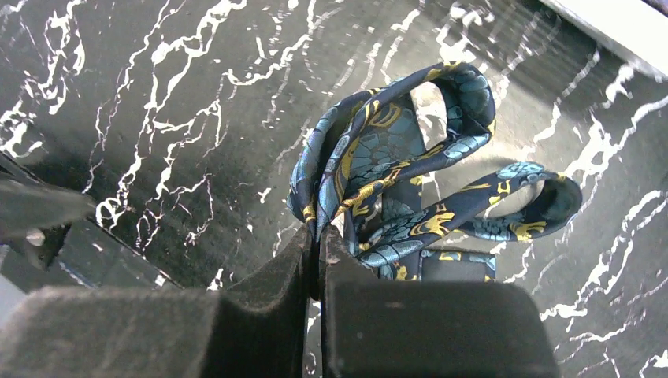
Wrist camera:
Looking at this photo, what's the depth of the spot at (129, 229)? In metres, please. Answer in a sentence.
From the viewpoint of this photo, the spot at (129, 229) is 0.343 m away.
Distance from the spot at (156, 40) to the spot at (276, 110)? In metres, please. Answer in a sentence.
distance from the spot at (276, 110) to the spot at (156, 40) is roughly 0.131 m
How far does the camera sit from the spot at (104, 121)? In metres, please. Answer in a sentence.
The distance from the camera to the spot at (104, 121) is 0.330 m.
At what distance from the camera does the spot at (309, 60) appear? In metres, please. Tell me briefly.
The camera depth at the spot at (309, 60) is 0.284 m.
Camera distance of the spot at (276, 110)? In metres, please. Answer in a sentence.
The camera is separated from the spot at (276, 110) by 0.296 m.
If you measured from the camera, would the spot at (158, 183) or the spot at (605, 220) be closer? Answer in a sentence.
Between the spot at (158, 183) and the spot at (605, 220), the one that comes first in depth is the spot at (605, 220).
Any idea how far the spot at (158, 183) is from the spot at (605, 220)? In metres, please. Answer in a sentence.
distance from the spot at (158, 183) to the spot at (605, 220) is roughly 0.385 m
